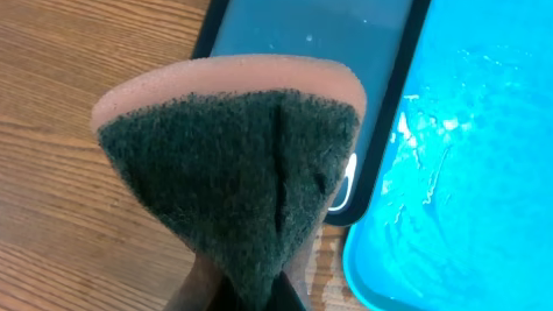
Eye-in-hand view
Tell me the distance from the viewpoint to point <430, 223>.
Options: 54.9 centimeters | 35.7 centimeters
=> 35.7 centimeters
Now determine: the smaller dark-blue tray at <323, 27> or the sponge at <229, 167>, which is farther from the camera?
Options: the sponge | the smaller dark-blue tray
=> the smaller dark-blue tray
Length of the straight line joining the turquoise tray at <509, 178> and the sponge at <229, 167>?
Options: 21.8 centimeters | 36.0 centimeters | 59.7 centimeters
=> 36.0 centimeters
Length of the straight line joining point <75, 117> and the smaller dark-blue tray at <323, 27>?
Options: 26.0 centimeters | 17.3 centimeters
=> 26.0 centimeters
